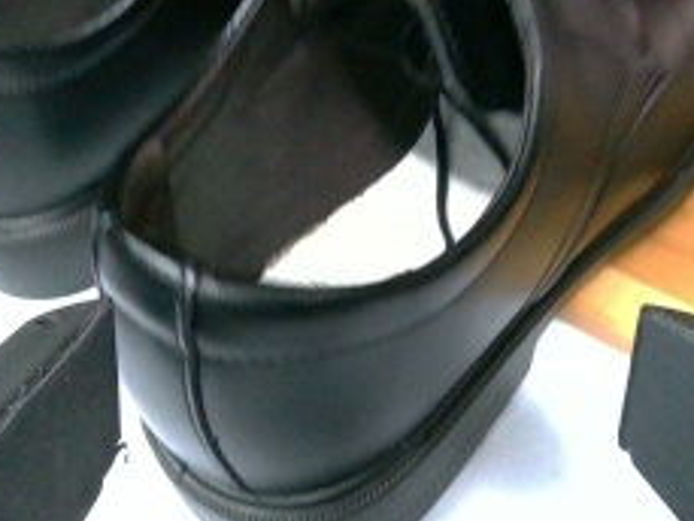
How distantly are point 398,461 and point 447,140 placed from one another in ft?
0.456

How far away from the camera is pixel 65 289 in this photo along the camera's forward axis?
22.7 cm

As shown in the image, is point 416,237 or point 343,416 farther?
point 416,237

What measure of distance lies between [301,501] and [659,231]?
14.8cm

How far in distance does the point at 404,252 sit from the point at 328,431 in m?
0.105

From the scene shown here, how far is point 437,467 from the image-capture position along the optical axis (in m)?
0.161

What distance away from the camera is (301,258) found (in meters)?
0.229

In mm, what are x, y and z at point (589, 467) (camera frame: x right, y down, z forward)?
(63, 55, 174)

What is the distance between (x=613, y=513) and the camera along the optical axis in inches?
6.55

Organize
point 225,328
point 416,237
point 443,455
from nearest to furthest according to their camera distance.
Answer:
point 225,328 < point 443,455 < point 416,237

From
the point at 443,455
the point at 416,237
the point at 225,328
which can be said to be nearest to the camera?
the point at 225,328

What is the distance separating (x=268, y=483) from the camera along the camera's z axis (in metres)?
0.141

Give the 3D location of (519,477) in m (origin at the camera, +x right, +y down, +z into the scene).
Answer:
(0.045, 0.057, 0.174)

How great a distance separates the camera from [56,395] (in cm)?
7.1

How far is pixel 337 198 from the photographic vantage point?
23.9cm

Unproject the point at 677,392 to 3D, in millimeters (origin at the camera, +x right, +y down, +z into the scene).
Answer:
(41, 16, 83)

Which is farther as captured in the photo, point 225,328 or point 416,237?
point 416,237

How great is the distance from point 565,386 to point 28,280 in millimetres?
178

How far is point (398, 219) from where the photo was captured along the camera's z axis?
23.7cm

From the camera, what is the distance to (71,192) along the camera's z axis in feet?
0.695
